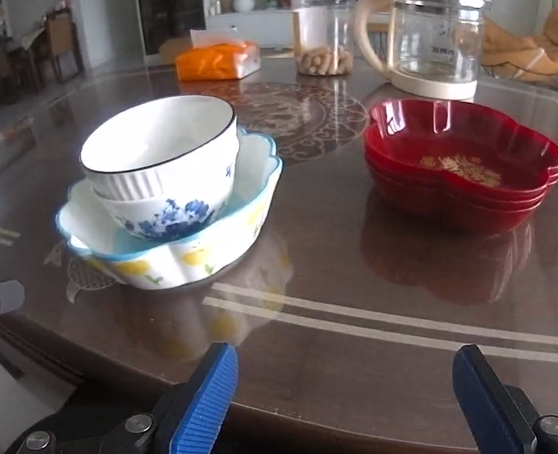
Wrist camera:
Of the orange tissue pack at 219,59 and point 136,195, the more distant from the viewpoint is the orange tissue pack at 219,59.
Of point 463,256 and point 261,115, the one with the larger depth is point 261,115.
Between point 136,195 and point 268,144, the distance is 11.7 centimetres.
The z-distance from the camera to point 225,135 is 22.3 centimetres.
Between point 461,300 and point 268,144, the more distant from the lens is point 268,144.
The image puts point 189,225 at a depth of 23.5 centimetres.
